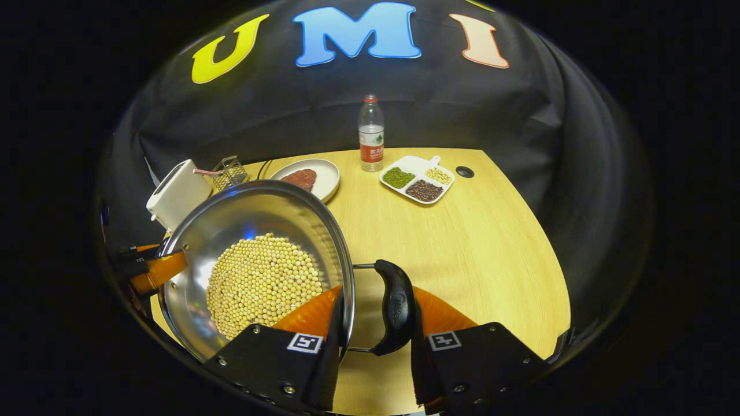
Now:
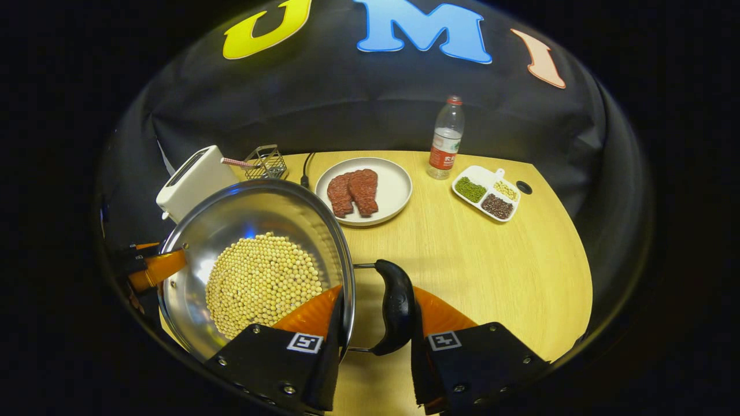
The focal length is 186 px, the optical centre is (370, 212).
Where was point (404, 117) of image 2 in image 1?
[341, 120]
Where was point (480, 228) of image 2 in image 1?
[404, 212]
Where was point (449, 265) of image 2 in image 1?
[366, 246]
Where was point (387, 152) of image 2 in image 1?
[331, 153]
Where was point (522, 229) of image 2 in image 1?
[454, 211]
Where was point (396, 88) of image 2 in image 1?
[329, 96]
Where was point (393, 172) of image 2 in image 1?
[328, 169]
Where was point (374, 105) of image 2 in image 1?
[314, 113]
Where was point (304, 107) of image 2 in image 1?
[258, 122]
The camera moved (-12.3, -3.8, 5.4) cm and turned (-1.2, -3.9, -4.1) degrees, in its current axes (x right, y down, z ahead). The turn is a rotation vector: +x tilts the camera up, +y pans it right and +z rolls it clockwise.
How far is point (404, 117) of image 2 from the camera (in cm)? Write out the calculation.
In image 1: (341, 120)
Lens distortion: too large to triangulate
Estimated depth ~ 43.5 cm
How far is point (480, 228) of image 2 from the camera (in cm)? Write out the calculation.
In image 1: (404, 212)
Lens distortion: too large to triangulate
Estimated depth ~ 32.3 cm
